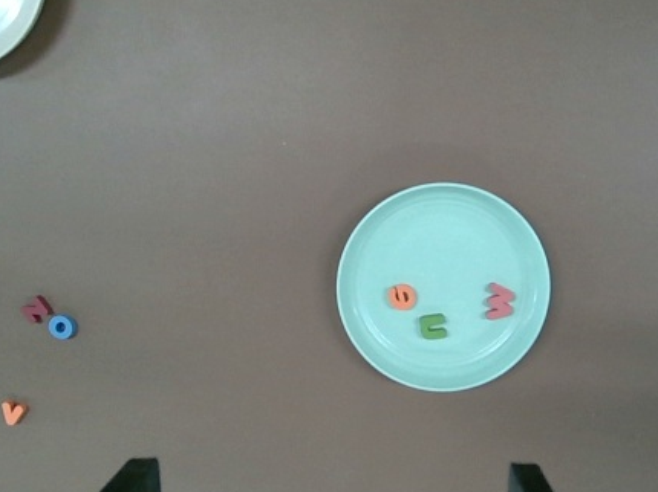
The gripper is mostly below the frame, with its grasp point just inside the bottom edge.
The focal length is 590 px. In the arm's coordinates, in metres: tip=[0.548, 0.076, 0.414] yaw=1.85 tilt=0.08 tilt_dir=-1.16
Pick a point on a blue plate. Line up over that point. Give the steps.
Blue plate: pixel (444, 242)
Going straight down, the gripper lands at: (396, 268)
Offset right in the image ≈ 0.045 m
Offset up in the image ≈ 0.027 m
Image right, in the arm's axes = (cos(yaw), sin(yaw)) = (cos(1.85), sin(1.85)) = (-0.276, 0.961)
Image up, in the arm's axes = (-sin(yaw), cos(yaw)) = (-0.961, -0.276)
Move = offset right × image right + offset up × image up = 0.045 × (-0.276, 0.961) + 0.027 × (-0.961, -0.276) = (-0.038, 0.036) m
Target = tip + move = (0.548, 0.076) + (-0.038, 0.036) = (0.510, 0.112) m
Length of the move = √((-0.038)² + 0.036²) = 0.052 m
Lined up before moving (within 0.02 m)? 0.052 ≥ 0.02, so no
